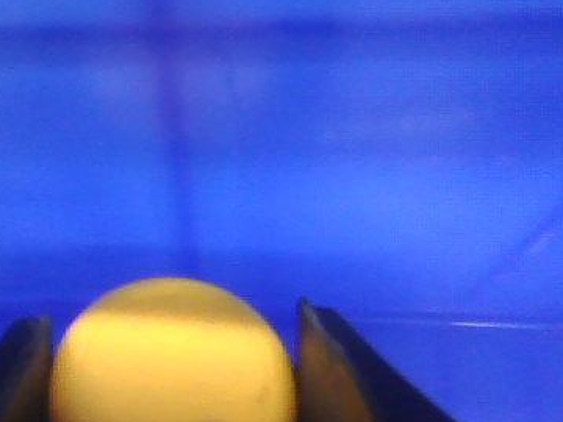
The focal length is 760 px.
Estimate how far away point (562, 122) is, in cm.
10.0
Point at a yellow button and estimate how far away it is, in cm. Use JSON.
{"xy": [172, 399], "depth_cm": 9.4}
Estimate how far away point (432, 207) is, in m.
0.127
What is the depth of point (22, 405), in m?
0.088
